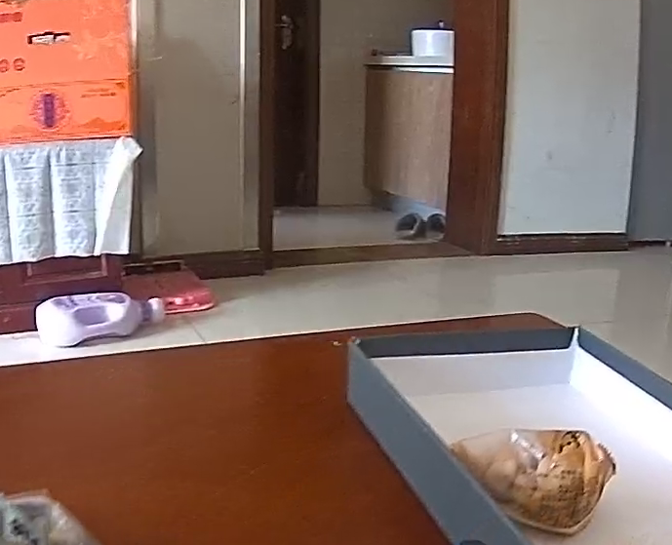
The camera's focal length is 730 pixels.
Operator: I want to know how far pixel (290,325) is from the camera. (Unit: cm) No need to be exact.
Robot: I'd say 202 cm.
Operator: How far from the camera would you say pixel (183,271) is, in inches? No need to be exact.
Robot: Somewhere near 89 in.
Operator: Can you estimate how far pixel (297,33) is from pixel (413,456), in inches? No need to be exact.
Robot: 142 in or so.
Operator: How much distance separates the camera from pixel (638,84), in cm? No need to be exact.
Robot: I'd say 320 cm.
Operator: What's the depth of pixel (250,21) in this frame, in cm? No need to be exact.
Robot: Roughly 228 cm from the viewpoint.
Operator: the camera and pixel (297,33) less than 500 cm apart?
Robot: yes
